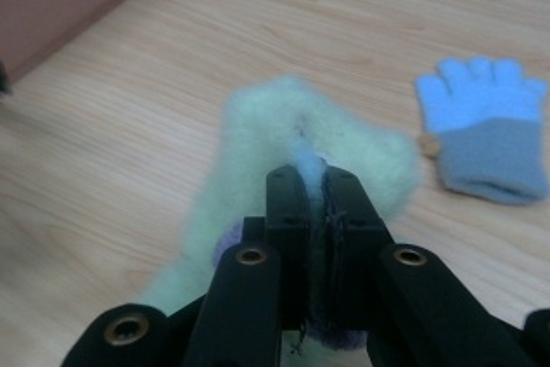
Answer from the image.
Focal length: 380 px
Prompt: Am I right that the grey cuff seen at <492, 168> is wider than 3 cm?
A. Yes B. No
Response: A

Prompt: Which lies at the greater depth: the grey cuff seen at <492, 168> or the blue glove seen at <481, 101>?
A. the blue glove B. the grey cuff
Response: A

